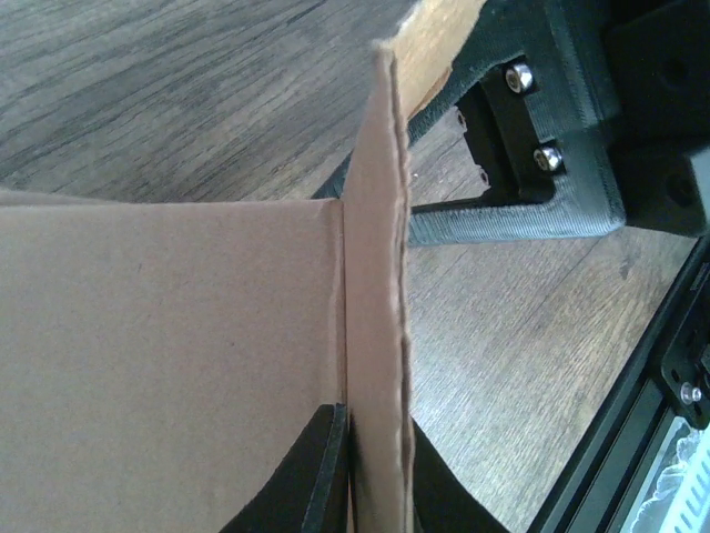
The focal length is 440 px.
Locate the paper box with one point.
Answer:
(166, 356)

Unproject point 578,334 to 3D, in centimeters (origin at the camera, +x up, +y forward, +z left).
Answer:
(-4.2, 28.4, -14.4)

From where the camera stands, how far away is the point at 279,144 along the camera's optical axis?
209mm

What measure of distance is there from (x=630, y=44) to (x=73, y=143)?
0.191 m

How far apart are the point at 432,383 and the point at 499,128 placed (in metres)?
0.150

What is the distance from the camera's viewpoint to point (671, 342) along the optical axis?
0.308m

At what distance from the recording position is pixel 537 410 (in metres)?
0.262

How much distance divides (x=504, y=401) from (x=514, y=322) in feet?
0.153

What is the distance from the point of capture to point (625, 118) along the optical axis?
10.2cm

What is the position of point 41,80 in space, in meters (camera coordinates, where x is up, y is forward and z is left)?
(0.075, 0.170, 0.126)

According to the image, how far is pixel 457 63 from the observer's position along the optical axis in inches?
4.09

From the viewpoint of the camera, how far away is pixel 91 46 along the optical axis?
179 millimetres

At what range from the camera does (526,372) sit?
0.261m

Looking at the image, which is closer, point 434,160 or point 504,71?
point 504,71

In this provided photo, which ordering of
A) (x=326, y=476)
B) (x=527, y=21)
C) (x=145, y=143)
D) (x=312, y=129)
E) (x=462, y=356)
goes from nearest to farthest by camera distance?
1. (x=326, y=476)
2. (x=527, y=21)
3. (x=145, y=143)
4. (x=312, y=129)
5. (x=462, y=356)

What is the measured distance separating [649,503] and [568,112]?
0.308 meters

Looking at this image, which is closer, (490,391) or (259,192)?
(259,192)

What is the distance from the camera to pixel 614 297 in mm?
303
